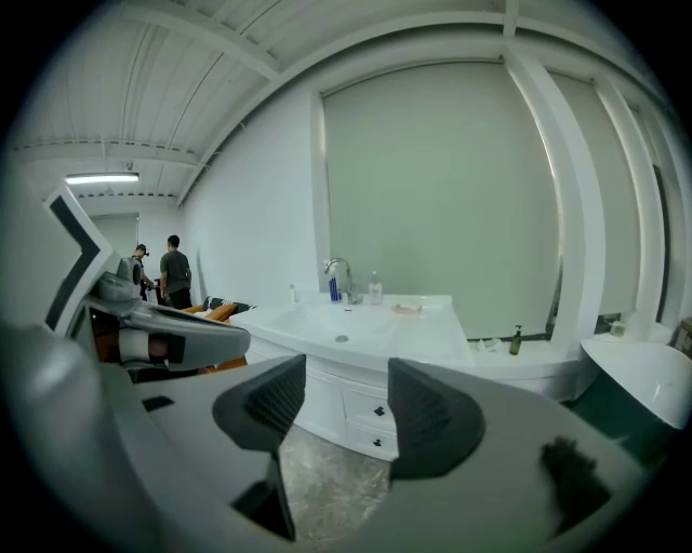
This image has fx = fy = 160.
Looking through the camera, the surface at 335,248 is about 1164 mm away.
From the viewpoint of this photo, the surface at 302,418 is 667 mm away.
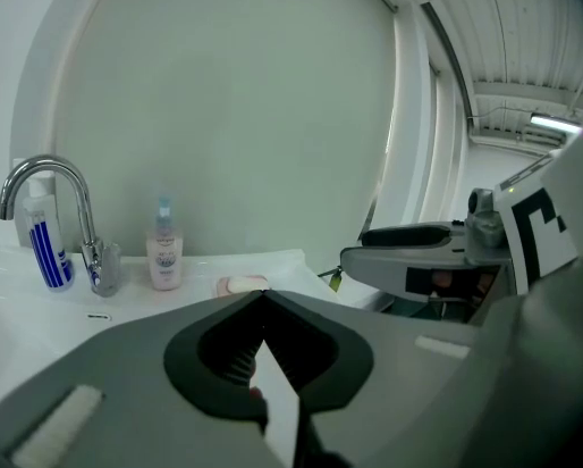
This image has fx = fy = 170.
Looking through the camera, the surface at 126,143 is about 293 mm away.
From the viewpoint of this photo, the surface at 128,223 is 369 mm away.
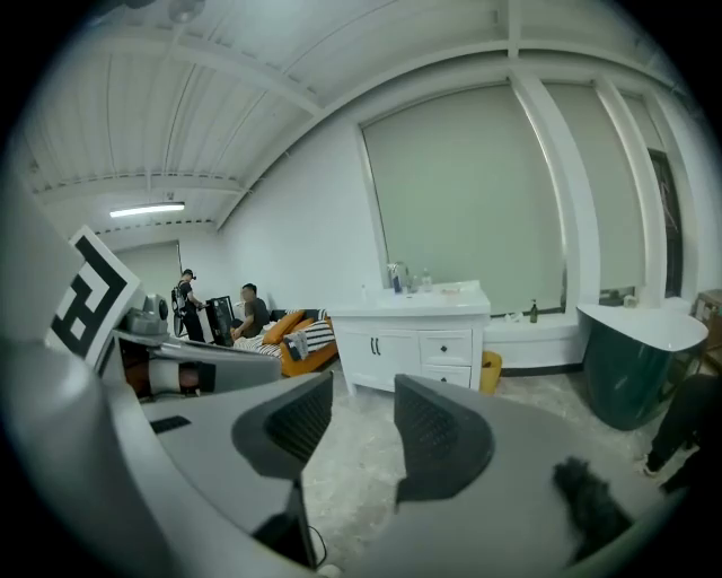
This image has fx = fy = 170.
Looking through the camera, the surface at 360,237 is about 1530 mm away.
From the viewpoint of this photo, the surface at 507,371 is 1069 mm away.
